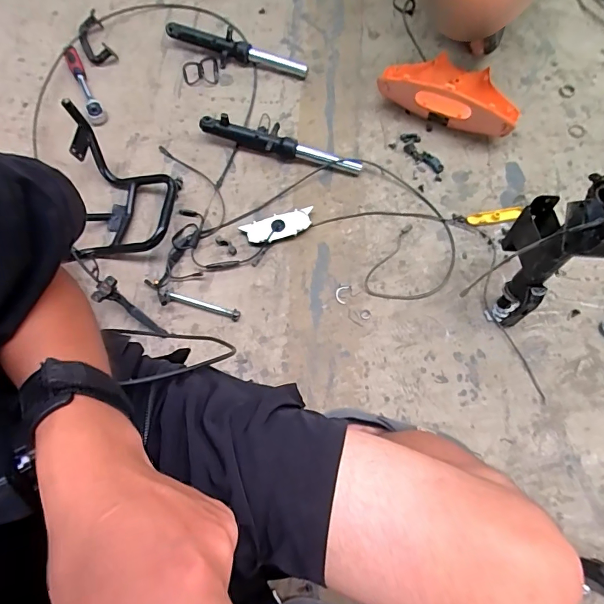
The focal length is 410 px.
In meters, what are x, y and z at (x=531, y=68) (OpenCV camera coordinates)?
(0.533, -0.540, 0.948)

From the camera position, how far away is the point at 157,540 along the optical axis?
182 mm

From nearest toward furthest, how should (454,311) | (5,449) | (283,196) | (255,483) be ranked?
(5,449), (255,483), (454,311), (283,196)

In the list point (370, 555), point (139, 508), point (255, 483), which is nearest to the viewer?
point (139, 508)

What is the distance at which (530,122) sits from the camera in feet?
2.953

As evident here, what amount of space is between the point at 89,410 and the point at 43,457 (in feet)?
0.107

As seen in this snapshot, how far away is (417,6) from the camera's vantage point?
3.310 feet

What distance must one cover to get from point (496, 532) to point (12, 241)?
34.8cm

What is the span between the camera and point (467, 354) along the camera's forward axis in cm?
74.7

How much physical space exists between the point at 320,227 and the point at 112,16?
69.8cm

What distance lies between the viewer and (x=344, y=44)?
3.190 ft

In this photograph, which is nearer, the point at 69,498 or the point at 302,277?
the point at 69,498

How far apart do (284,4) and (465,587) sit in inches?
47.05

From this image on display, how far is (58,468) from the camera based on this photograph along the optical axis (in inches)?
8.12

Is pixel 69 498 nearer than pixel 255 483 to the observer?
Yes

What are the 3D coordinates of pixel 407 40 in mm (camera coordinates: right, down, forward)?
(256, -634, 992)

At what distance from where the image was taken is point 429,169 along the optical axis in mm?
871

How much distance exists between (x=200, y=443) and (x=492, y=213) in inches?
29.55

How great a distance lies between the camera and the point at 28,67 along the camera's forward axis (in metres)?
0.913

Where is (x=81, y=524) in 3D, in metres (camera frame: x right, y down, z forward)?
(-0.101, 0.102, 0.188)

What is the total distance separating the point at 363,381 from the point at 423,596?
1.604 ft

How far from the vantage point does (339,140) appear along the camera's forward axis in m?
0.902
